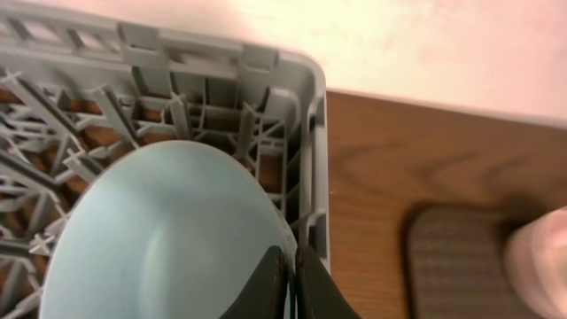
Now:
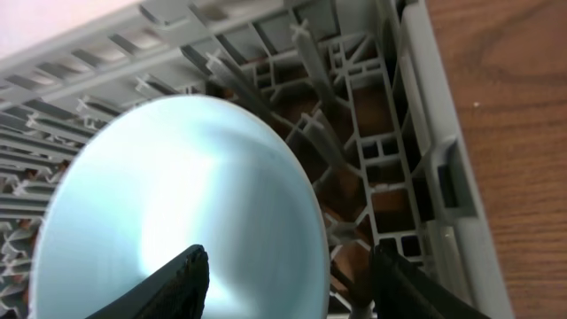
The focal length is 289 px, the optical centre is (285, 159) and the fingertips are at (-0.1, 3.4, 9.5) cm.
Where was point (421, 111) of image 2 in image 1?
[309, 189]
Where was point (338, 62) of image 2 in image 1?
[256, 131]
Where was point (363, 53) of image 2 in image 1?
[274, 131]
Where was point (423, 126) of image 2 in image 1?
[309, 199]
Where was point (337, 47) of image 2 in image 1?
[258, 119]
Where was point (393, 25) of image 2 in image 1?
[303, 127]
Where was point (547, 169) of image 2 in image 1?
[359, 244]
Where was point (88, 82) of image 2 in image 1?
[3, 48]
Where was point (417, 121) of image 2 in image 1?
[303, 194]
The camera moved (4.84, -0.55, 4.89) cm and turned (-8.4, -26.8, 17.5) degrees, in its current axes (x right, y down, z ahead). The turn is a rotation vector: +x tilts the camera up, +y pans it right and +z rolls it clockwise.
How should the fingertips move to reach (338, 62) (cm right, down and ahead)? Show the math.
Match in image 1: (256, 131)
Lens distortion: small
Without the rotation = (256, 131) rotated by (8.4, 26.8, -17.5) degrees = (380, 73)
Parallax in x = 380 − 338 = 42 px
Pixels from centre = 380 − 285 = 95 px
Depth = (focal length × move right − pixels from centre × move ahead) ÷ parallax = (289 × 4.84 − 95 × 4.89) ÷ 42 = (1398.76 − 464.55) ÷ 42 = 934.21 ÷ 42 = 22.2 cm
Right of the camera = (x − centre x) × depth ÷ focal length = (338 − 285) × 22.2 ÷ 289 = 4.1 cm
Down from the camera = (y − centre y) × depth ÷ focal length = (62 − 159) × 22.2 ÷ 289 = -7.5 cm
Offset = (right, down, depth) − fingertips = (4.1, -7.5, 22.2) − (-0.1, 3.4, 9.5) = (4.2, -10.9, 12.7) cm
Is that point where the fingertips would close? no
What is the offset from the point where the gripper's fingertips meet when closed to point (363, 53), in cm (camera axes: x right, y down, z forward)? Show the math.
Match in image 1: (274, 131)
Lens distortion: small
Without the rotation = (274, 131) rotated by (8.4, 26.8, -17.5) degrees = (400, 65)
Parallax in x = 400 − 363 = 37 px
Pixels from centre = 400 − 285 = 115 px
Depth = (focal length × move right − pixels from centre × move ahead) ÷ parallax = (289 × 4.84 − 115 × 4.89) ÷ 37 = (1398.76 − 562.35) ÷ 37 = 836.41 ÷ 37 = 22.6 cm
Right of the camera = (x − centre x) × depth ÷ focal length = (363 − 285) × 22.6 ÷ 289 = 6.1 cm
Down from the camera = (y − centre y) × depth ÷ focal length = (53 − 159) × 22.6 ÷ 289 = -8.3 cm
Offset = (right, down, depth) − fingertips = (6.1, -8.3, 22.6) − (-0.1, 3.4, 9.5) = (6.2, -11.7, 13.1) cm
Is that point where the fingertips would close? no
